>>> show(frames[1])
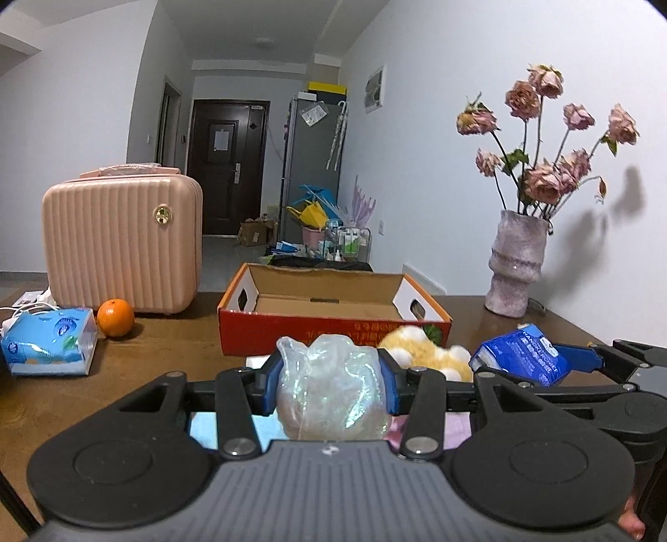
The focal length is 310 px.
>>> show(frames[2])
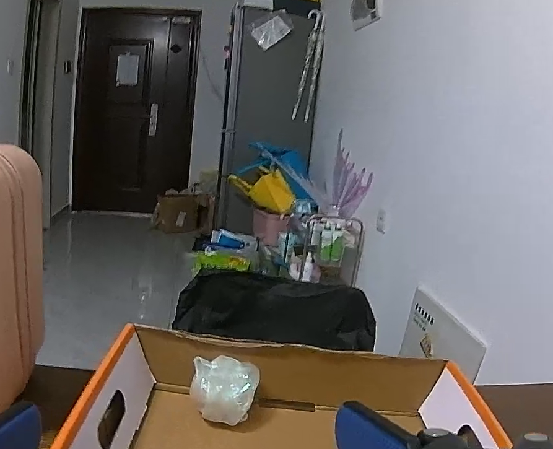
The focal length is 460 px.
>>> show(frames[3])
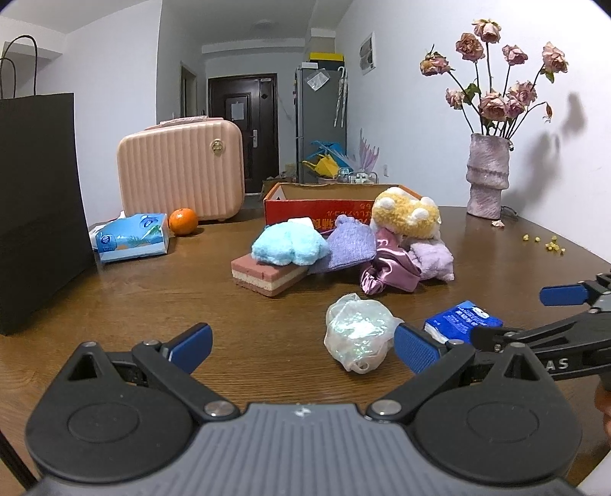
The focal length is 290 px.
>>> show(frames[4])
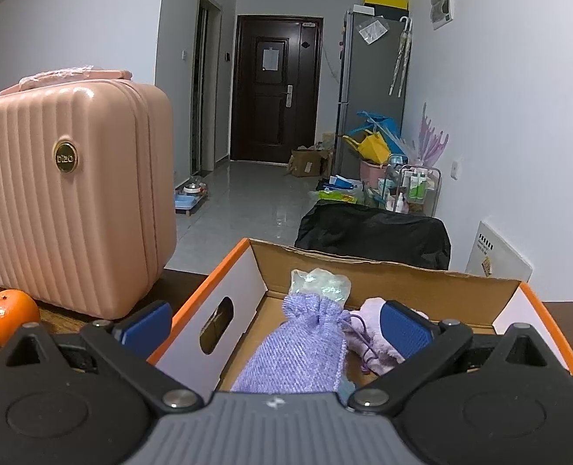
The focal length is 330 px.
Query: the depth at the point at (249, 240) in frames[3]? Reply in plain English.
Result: The point at (249, 240) in frames[3] sits about 533 millimetres away.
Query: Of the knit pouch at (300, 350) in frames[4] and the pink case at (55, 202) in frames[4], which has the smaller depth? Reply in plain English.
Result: The knit pouch sits closer.
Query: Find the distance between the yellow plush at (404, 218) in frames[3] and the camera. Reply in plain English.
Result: It's 379 millimetres away.
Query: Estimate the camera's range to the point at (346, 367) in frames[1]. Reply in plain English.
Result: Depth: 125 millimetres.
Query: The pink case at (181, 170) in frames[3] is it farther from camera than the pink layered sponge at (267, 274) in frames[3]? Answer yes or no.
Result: Yes
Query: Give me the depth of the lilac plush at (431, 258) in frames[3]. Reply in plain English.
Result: Roughly 352 millimetres.
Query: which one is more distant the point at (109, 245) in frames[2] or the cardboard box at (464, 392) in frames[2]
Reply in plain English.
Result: Farther: the point at (109, 245) in frames[2]
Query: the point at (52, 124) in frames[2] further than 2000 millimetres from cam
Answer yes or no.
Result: Yes
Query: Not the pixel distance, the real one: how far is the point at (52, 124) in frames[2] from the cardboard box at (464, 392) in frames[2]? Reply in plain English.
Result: That's roughly 3840 millimetres.
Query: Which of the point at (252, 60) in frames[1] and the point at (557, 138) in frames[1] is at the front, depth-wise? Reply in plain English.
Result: The point at (557, 138) in frames[1] is closer to the camera.
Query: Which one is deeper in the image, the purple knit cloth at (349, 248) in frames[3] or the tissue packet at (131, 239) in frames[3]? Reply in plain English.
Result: The tissue packet sits farther back.
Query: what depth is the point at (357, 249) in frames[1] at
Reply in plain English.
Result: Somewhere near 2070 millimetres.
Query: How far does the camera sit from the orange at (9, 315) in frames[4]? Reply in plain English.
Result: The orange at (9, 315) in frames[4] sits about 215 millimetres away.
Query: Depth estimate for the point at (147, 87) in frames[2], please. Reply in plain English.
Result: Close to 4323 millimetres.
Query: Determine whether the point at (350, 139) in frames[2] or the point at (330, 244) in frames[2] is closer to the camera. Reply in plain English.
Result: That would be the point at (330, 244) in frames[2].
